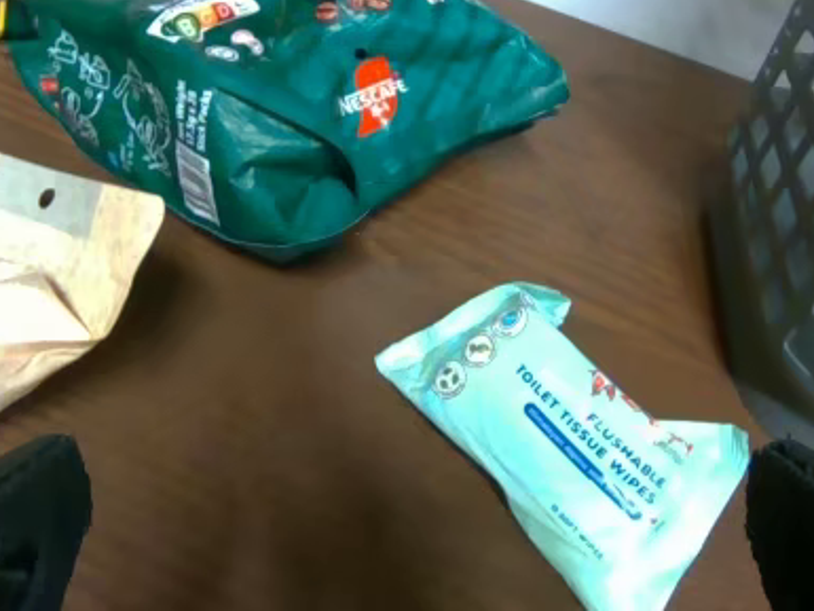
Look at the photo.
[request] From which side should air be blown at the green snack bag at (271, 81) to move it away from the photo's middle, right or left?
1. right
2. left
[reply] 1.
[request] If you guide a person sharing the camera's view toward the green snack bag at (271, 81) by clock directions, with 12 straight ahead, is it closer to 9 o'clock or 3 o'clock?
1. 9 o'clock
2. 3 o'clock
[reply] 1.
